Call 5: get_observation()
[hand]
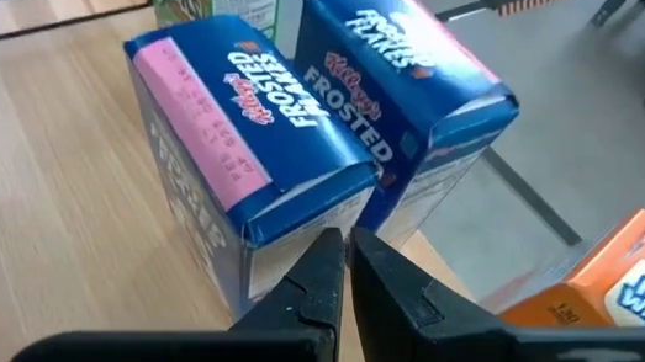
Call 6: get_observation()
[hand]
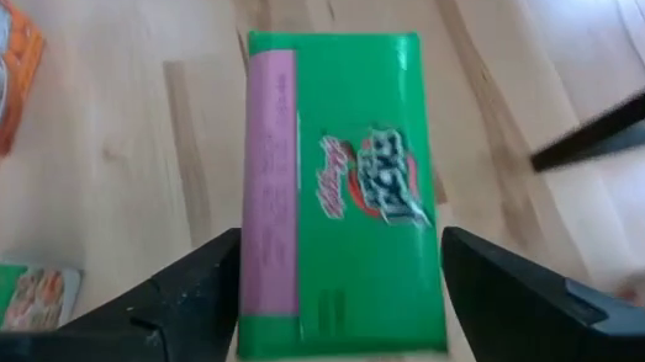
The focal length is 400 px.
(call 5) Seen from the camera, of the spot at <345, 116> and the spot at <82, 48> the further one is the spot at <82, 48>.
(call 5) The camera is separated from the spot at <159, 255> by 20.1 cm.
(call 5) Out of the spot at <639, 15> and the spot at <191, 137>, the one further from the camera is the spot at <639, 15>.
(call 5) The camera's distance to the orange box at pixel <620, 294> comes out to 9.5 cm.
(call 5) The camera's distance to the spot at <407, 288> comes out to 7.1 cm.
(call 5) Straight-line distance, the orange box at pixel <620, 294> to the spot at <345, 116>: 9.5 cm.
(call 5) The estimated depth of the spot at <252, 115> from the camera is 9.9 cm.
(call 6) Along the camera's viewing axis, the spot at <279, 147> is 8.3 cm out.
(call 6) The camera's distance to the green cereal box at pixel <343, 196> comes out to 8.1 cm.
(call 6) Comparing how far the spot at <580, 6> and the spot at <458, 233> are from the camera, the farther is the spot at <580, 6>.
